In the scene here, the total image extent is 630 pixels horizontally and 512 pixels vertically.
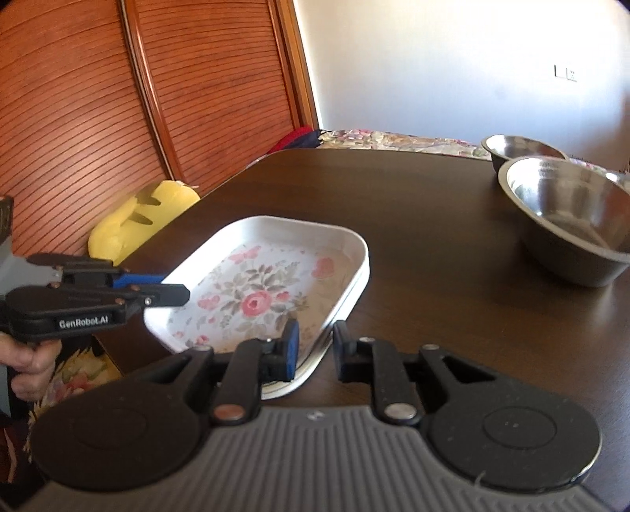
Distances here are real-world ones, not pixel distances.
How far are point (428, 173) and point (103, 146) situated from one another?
844mm

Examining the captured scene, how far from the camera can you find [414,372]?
0.08 metres

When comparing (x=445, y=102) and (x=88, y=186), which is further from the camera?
(x=445, y=102)

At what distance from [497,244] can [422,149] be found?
3.454ft

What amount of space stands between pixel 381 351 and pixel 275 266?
11.6cm

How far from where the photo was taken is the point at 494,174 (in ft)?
1.17

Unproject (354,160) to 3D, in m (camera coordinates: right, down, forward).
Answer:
(0.062, -0.164, 0.466)

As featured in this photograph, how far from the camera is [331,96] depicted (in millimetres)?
2051

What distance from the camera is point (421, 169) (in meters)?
0.40

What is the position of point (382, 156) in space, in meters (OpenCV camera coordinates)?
(0.110, -0.171, 0.460)

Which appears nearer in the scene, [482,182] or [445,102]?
[482,182]

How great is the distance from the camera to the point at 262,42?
962 mm

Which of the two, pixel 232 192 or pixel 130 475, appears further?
pixel 232 192

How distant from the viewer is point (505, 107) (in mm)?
1427

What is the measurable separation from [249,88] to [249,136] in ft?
0.67

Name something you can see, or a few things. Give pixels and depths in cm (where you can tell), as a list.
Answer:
- yellow plush toy (130, 225): 67.2 cm
- wooden slatted wall (118, 99): 61.7 cm
- large steel bowl (571, 225)
- smaller steel bowl (520, 148): 32.2 cm

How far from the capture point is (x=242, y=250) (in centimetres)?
21.0

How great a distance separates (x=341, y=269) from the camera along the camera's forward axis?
0.571 ft
